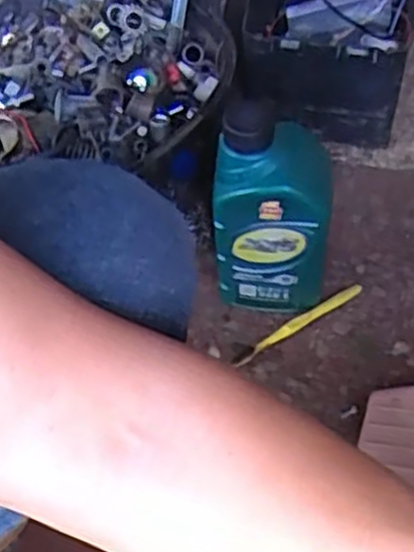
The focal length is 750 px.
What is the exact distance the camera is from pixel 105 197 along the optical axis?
0.334 metres

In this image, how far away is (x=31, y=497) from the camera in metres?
0.277

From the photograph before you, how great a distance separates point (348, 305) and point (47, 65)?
0.372 metres

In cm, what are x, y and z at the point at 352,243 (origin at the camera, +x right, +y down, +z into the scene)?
(14.6, -3.3, 74.0)

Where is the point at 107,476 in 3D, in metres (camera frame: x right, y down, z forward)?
(-0.037, 0.075, 0.280)

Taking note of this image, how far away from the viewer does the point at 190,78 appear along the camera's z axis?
2.461 feet

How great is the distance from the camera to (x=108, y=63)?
71.8 cm

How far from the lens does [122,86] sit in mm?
709

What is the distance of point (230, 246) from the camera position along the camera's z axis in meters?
0.641

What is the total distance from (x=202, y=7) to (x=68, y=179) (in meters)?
0.511

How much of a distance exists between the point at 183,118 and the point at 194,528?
47.3 cm

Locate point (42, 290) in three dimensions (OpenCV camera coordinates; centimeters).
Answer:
(-5.8, 0.5, 26.7)

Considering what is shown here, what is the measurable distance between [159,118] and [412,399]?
13.24 inches

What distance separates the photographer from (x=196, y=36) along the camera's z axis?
2.555ft

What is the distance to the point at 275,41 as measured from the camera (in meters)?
0.704

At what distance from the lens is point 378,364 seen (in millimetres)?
663

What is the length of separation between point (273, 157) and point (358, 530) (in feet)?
1.116
